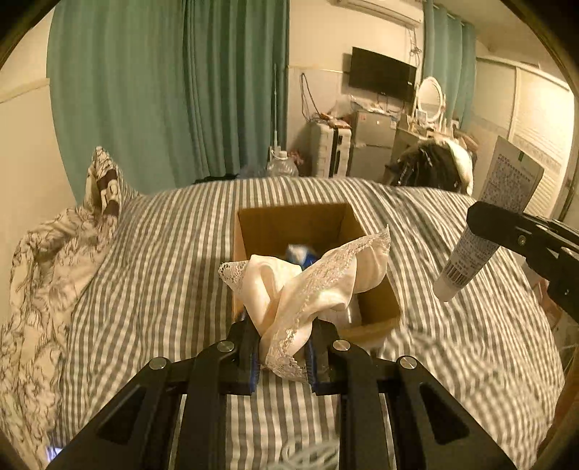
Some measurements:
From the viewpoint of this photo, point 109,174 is 385 millimetres away.
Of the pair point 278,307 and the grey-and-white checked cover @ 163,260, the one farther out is the grey-and-white checked cover @ 163,260.
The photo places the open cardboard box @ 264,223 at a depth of 370 millimetres.
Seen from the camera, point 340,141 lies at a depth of 1660 millimetres.
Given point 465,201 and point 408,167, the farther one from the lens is point 408,167.
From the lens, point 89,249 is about 323 millimetres away.
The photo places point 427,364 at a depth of 239 millimetres.
